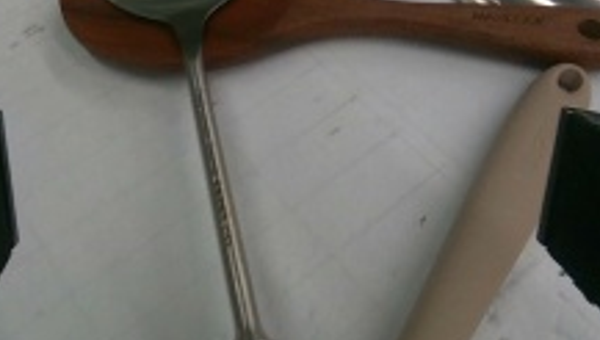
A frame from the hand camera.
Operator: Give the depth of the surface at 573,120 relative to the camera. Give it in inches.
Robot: 3.6
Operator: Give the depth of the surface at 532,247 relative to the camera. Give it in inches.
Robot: 7.9
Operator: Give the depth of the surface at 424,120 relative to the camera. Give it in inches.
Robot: 8.7
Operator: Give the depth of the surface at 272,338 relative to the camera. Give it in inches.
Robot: 7.1
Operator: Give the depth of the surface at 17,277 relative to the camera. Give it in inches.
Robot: 7.1
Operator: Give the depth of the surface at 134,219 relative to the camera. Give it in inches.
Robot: 7.6
